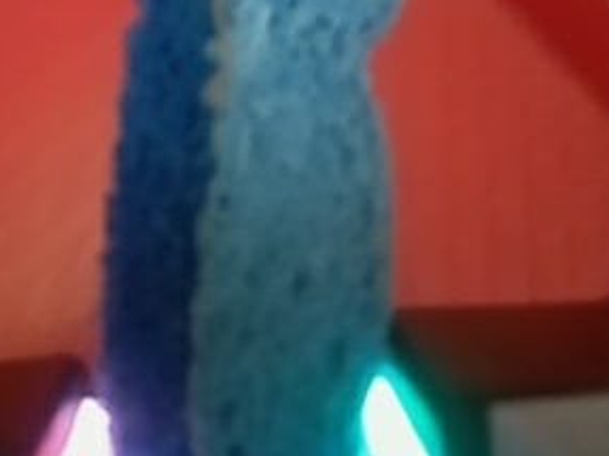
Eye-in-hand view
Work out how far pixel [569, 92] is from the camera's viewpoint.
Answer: The depth is 0.141m.
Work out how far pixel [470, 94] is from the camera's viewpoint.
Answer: The depth is 0.137m.
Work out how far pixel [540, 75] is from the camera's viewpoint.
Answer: The depth is 0.140m.
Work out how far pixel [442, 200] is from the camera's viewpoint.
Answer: The depth is 0.134m.
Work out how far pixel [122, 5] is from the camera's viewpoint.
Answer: The depth is 0.122m.
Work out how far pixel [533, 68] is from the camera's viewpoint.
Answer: The depth is 0.140m.
